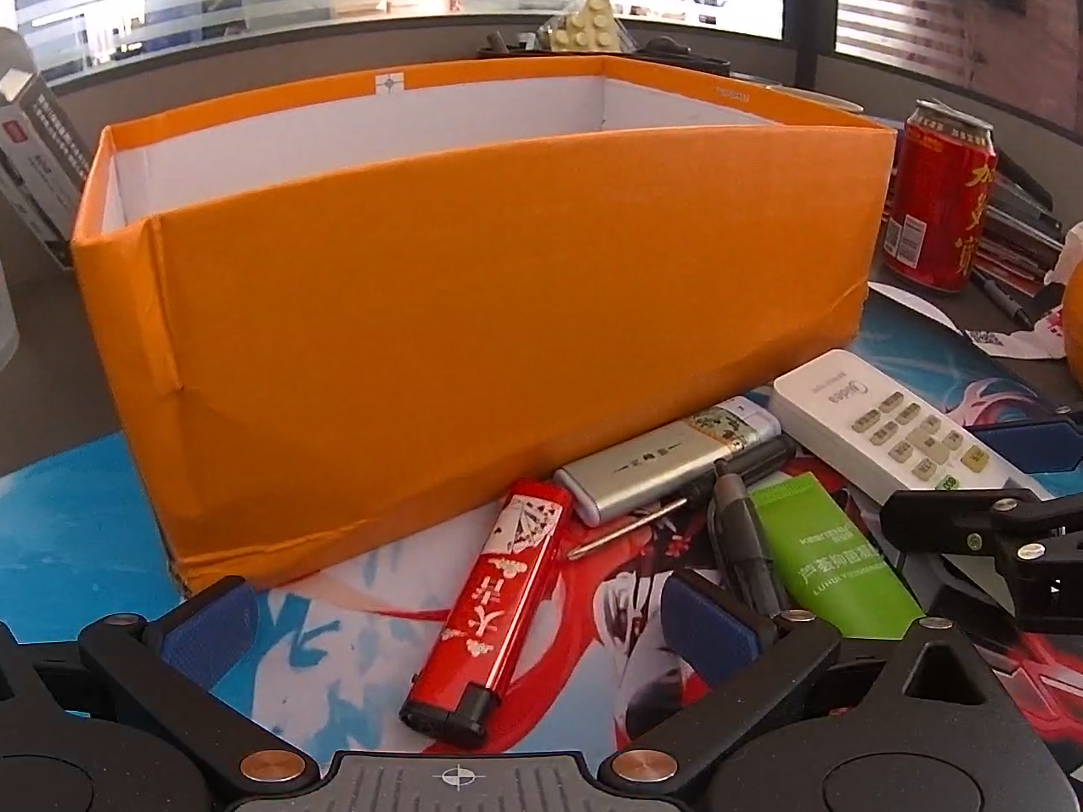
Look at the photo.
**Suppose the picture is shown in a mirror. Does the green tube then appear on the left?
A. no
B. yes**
B

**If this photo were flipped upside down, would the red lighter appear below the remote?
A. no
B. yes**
A

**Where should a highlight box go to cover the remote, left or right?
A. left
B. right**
B

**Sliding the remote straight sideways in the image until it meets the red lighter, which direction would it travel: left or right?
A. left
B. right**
A

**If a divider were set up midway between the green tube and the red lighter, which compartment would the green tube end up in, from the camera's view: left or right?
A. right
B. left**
A

